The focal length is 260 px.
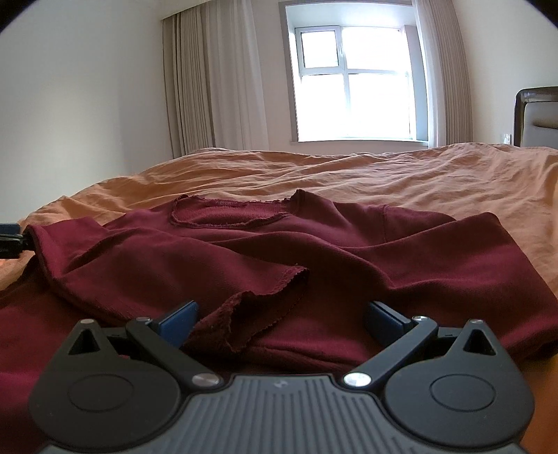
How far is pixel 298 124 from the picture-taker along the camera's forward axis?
8.082ft

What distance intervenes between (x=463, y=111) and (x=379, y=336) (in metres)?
2.805

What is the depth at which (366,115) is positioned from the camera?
2.755 metres

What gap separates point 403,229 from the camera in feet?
0.660

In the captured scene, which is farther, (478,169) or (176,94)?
(176,94)

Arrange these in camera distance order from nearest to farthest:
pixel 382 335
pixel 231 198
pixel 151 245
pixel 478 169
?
pixel 382 335 < pixel 151 245 < pixel 231 198 < pixel 478 169

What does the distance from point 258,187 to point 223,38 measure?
2.729 meters

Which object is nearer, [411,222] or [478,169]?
[411,222]

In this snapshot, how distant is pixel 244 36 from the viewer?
2.013 metres

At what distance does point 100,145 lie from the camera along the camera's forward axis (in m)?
1.634

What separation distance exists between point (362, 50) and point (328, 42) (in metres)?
0.447

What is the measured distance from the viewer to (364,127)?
9.249 ft

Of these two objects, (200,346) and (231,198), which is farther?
(231,198)

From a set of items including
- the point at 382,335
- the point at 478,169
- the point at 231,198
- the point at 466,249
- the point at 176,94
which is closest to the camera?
the point at 382,335

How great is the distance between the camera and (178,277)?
0.540ft

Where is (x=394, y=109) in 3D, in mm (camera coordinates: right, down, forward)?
(1383, -1640, 2632)

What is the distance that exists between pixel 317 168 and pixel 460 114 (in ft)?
7.983

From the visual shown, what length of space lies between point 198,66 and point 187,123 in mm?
673

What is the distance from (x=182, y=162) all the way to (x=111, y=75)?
207.6 cm

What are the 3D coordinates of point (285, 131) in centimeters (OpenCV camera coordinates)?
(4.3, -115.0, 247.6)

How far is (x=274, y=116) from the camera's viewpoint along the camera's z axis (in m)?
2.425

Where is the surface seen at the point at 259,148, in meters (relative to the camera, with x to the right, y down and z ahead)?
(-0.223, -0.965, 2.496)

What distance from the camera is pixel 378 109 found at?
2689 mm
